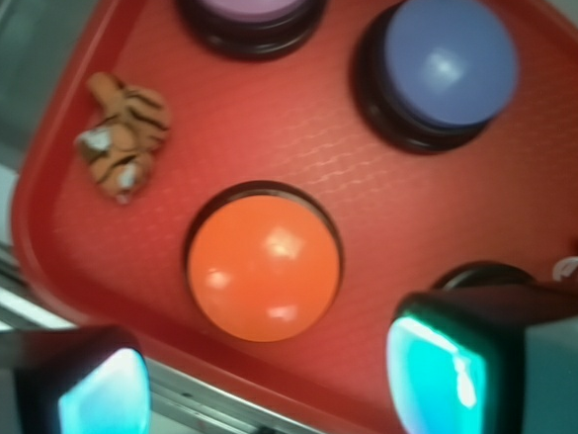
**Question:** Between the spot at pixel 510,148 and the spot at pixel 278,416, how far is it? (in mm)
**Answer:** Approx. 207 mm

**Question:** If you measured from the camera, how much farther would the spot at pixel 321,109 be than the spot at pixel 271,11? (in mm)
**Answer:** Approx. 27 mm

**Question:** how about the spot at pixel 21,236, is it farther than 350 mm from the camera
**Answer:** No

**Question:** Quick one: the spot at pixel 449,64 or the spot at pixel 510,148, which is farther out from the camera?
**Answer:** The spot at pixel 510,148

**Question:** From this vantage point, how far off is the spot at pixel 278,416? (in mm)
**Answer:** Approx. 174 mm

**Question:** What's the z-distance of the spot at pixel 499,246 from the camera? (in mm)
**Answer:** Approx. 195 mm

